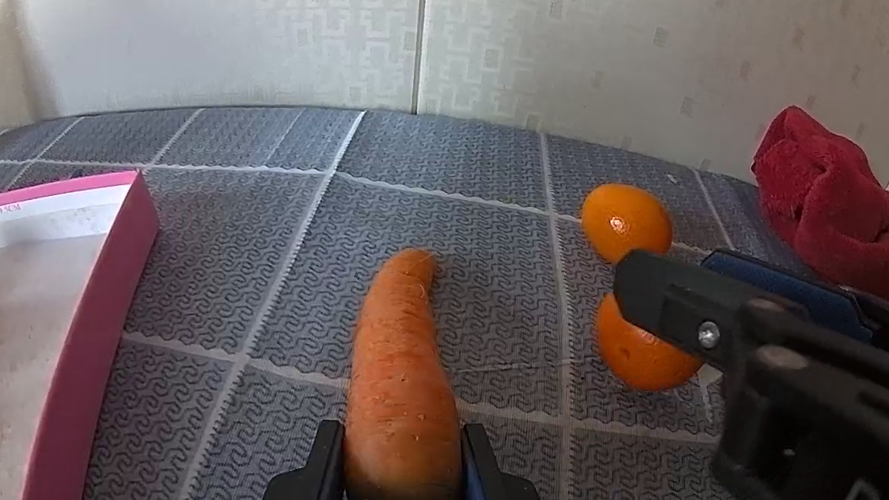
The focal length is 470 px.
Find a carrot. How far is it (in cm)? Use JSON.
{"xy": [402, 383], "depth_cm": 11.4}
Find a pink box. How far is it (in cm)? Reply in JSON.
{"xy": [89, 345], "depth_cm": 12.4}
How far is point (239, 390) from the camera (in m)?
0.138
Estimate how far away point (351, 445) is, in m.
0.107
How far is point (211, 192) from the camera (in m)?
0.203
